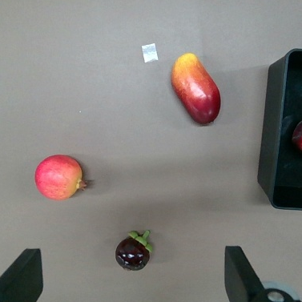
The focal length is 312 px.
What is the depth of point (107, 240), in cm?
59.1
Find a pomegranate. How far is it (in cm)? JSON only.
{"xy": [58, 177], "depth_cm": 50.7}
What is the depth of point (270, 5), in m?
0.53
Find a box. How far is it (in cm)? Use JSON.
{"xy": [272, 143], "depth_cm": 48.7}
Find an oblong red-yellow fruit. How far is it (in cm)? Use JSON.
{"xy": [196, 89], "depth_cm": 49.5}
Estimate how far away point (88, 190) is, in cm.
57.8
